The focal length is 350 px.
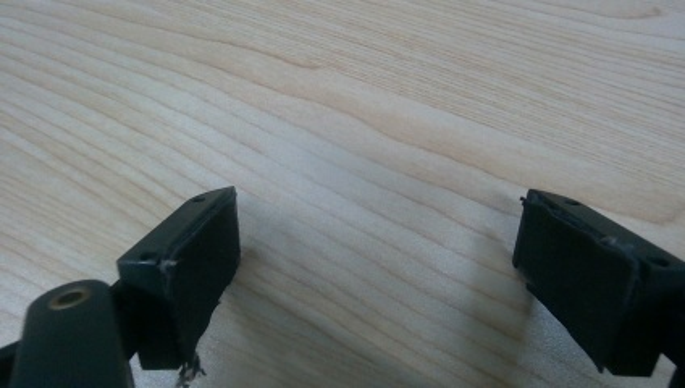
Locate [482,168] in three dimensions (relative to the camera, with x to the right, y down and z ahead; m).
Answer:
(0.064, -0.011, 0.159)

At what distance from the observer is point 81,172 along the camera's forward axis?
0.178 m

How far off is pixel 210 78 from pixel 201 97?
13 millimetres

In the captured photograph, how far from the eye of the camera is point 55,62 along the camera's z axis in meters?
0.211

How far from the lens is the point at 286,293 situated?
5.20 inches

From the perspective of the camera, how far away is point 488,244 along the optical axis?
14.6cm

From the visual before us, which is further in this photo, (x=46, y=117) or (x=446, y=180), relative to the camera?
(x=46, y=117)

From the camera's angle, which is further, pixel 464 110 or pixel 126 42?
pixel 126 42

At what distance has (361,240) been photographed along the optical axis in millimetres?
151

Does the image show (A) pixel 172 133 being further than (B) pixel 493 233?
Yes

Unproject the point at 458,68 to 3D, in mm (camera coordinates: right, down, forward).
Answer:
(60, -64, 180)

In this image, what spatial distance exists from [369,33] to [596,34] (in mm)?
117

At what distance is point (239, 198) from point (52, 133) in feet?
0.389

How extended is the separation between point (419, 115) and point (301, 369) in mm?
123

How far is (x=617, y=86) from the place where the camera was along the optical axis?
0.549ft

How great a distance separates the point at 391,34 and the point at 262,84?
7.6 centimetres

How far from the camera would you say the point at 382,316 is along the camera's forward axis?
0.140 metres

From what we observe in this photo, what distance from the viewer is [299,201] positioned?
15.8 centimetres

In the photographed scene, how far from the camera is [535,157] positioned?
6.28 inches

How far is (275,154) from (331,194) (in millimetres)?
35

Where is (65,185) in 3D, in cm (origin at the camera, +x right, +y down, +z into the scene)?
(-14.0, -0.4, 17.6)
